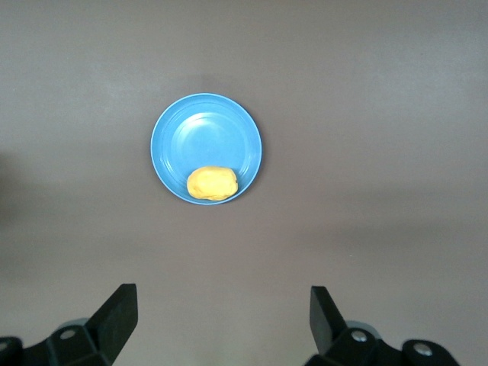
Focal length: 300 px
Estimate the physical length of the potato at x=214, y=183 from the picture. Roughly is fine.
9 centimetres
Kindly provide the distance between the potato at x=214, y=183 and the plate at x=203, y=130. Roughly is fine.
11 centimetres
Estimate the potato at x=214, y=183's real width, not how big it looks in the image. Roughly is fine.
6 centimetres
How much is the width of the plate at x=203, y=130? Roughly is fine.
20 centimetres
